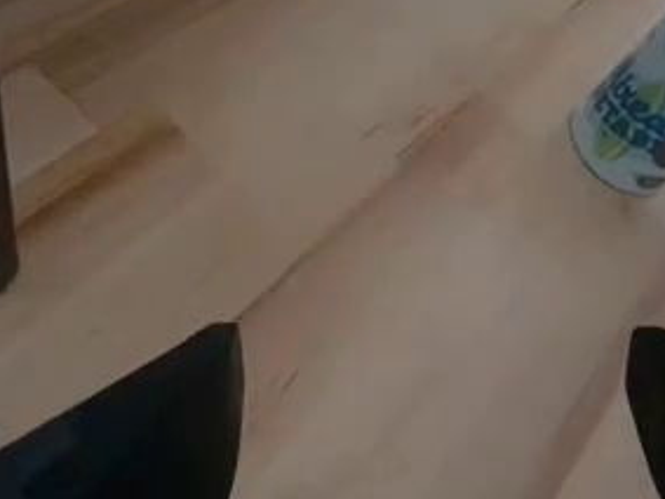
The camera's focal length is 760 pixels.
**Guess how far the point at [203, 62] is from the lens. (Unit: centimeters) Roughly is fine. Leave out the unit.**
34

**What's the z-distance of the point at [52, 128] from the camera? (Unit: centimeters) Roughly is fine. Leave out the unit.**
31

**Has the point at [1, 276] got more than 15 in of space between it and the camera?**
No

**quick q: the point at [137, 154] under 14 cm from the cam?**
No

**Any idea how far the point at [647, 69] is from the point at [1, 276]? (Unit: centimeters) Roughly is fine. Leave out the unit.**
29

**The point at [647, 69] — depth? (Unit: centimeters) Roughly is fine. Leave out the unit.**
34

